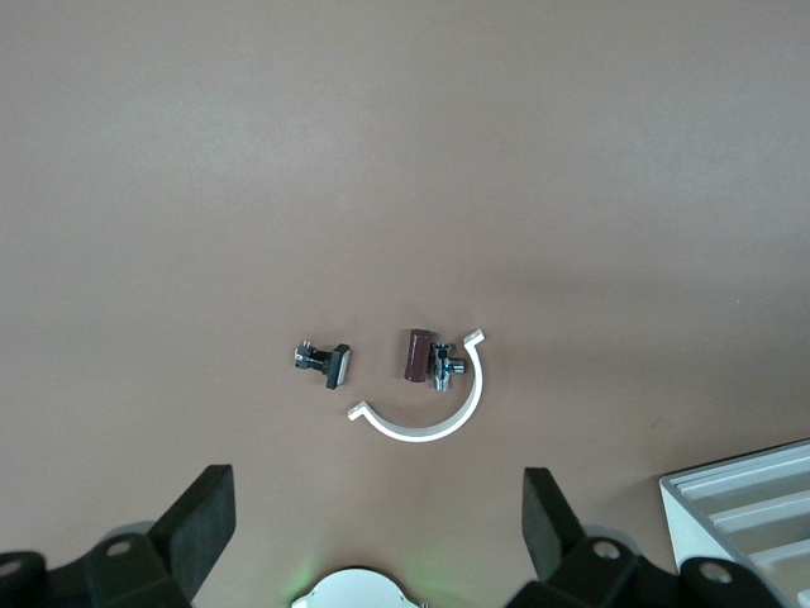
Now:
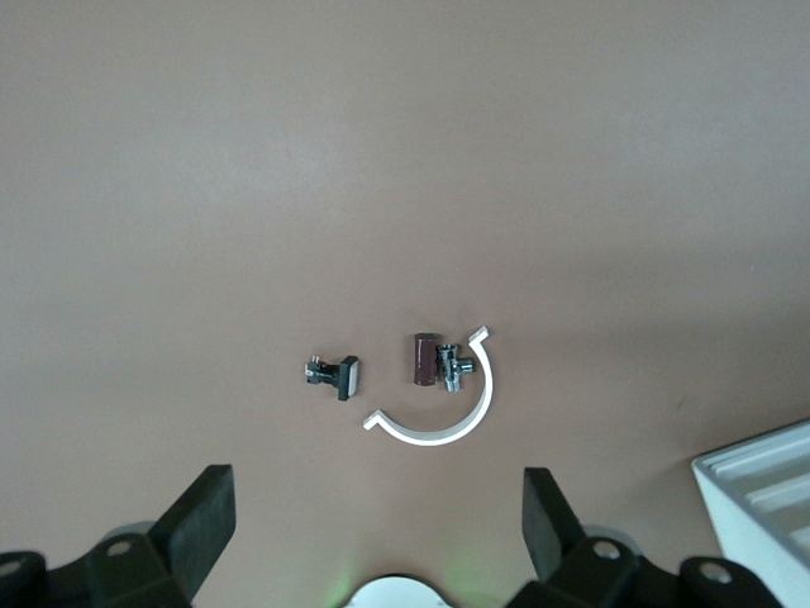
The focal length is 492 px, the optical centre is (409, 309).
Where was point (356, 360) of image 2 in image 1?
[348, 349]
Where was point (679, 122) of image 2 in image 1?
[690, 153]
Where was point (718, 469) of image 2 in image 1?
[683, 489]
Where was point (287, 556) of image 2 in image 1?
[252, 540]
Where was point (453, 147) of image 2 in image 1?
[472, 148]
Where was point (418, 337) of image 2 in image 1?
[414, 333]
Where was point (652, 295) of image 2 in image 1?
[643, 317]
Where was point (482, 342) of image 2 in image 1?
[477, 345]
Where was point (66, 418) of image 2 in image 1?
[31, 378]
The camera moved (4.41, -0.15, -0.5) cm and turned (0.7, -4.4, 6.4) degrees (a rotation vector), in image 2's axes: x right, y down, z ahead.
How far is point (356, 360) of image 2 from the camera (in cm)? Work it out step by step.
Match in image 1: (348, 349)
Lens distortion: small
With the camera's turn undone = (348, 349) rotated by (-0.7, 4.4, -6.4) degrees = (391, 359)
Disparity in x = 391 − 356 = 35 px
Pixels from centre = 391 − 409 = -18 px
Depth = (focal length × move right − pixels from centre × move ahead) / disparity = (492 × 4.41 − (-18) × (-0.5)) / 35 = (2169.72 − 9) / 35 = 2160.72 / 35 = 61.7 cm
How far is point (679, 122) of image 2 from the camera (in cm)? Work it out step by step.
Match in image 1: (690, 153)
Lens distortion: small
With the camera's turn undone = (690, 153) rotated by (-0.7, 4.4, -6.4) degrees = (721, 119)
Disparity in x = 721 − 679 = 42 px
Pixels from centre = 721 − 409 = 312 px
Depth = (focal length × move right − pixels from centre × move ahead) / disparity = (492 × 4.41 − 312 × (-0.5)) / 42 = (2169.72 − (-156)) / 42 = 2325.72 / 42 = 55.4 cm
